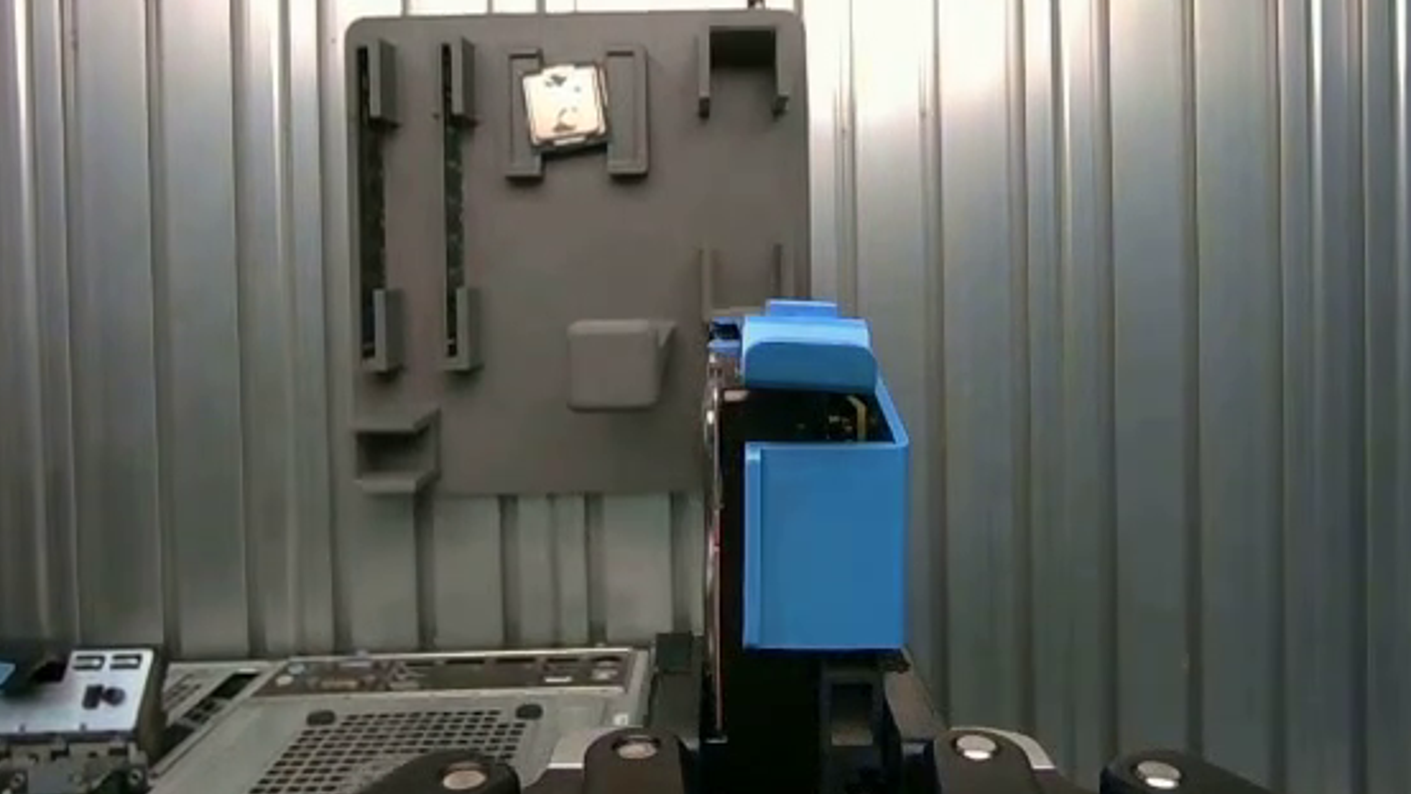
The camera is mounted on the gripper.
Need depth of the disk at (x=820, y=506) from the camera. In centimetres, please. 11.8 centimetres
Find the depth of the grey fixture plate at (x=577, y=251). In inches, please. 18.0 inches
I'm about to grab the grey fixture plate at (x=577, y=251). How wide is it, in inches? 7.9 inches
